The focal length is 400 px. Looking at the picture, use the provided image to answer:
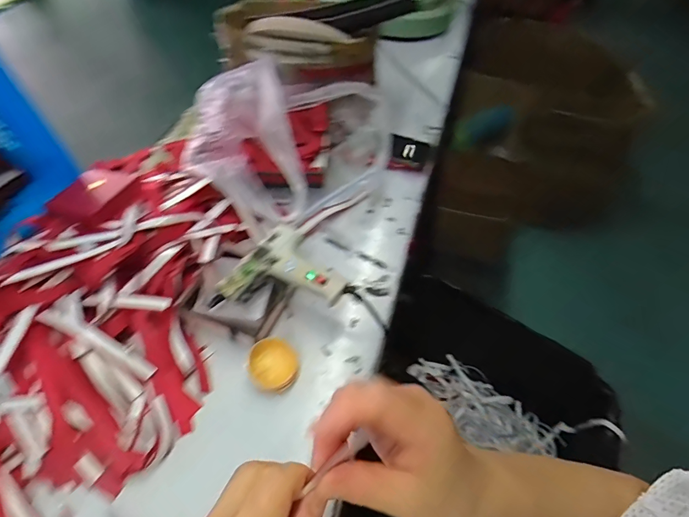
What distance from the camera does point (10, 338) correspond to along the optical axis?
39.4cm

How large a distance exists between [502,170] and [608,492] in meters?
1.02

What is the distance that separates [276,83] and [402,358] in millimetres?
737

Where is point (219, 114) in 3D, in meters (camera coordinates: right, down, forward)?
(-0.156, -0.179, 0.501)

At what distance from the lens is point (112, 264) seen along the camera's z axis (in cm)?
46.3

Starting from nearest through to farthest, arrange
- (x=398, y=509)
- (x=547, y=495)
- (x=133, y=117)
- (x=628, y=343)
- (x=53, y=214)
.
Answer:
(x=398, y=509)
(x=547, y=495)
(x=53, y=214)
(x=133, y=117)
(x=628, y=343)

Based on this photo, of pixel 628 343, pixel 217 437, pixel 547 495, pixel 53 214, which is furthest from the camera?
pixel 628 343

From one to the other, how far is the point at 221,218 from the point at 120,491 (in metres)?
0.31

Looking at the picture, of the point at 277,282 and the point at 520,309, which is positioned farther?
the point at 520,309

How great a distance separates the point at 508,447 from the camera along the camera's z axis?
2.610ft

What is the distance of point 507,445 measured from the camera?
794mm

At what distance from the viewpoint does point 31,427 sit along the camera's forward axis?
377mm

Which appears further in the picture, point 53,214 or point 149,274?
point 53,214

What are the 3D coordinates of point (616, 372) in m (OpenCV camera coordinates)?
(0.864, 0.360, 1.282)

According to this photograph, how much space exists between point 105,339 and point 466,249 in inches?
35.50

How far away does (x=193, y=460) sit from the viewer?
0.42 m

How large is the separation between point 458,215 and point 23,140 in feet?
2.81

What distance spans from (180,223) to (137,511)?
1.015 feet

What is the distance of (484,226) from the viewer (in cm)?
103.0

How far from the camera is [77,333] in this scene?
1.361 feet

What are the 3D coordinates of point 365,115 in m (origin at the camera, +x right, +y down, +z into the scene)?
(0.032, -0.220, 0.623)

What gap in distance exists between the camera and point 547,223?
55.30 inches
